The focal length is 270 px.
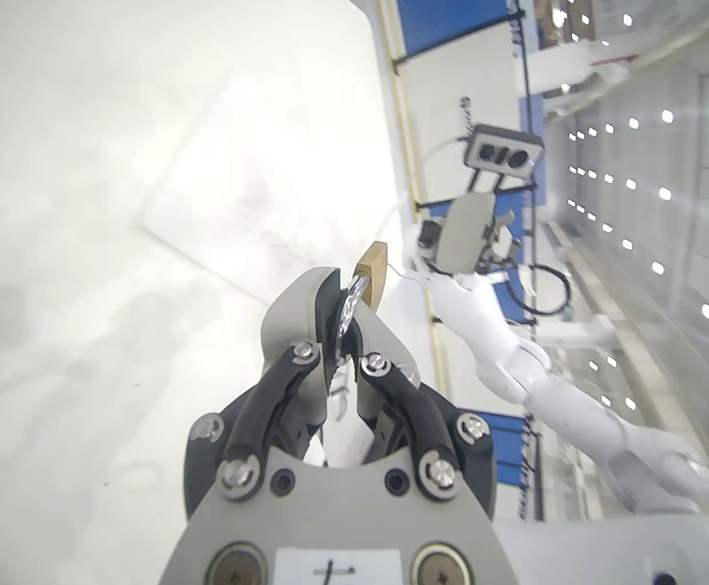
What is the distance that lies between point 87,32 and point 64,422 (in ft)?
0.850

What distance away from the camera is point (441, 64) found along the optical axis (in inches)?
92.54

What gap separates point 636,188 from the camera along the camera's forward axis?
541.7cm

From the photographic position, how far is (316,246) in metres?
0.392

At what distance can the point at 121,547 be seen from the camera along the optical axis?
7.06 inches

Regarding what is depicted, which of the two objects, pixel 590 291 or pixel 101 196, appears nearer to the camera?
pixel 101 196

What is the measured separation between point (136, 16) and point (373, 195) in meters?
0.440

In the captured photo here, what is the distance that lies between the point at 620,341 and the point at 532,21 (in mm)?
7193

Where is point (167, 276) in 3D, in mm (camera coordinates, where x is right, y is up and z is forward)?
(-152, 13, 214)

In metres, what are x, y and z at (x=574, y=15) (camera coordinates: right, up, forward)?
(4.625, 5.791, 5.090)

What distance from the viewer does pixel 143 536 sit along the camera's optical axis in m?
0.194

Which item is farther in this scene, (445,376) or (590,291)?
(590,291)

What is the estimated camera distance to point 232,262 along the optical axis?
0.268 m

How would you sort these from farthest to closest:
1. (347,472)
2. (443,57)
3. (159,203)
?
(443,57), (159,203), (347,472)

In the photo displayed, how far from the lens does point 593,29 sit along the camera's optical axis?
5.035 metres

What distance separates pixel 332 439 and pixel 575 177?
8475mm

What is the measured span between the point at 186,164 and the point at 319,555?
0.898 ft

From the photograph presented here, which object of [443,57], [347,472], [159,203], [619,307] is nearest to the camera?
[347,472]

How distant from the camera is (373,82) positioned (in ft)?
1.828

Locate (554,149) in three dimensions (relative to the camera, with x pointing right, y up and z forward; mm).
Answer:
(5008, 3575, 6692)

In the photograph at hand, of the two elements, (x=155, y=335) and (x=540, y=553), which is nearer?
(x=155, y=335)

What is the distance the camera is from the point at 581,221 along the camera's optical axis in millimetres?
7003

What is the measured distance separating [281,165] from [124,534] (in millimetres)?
376
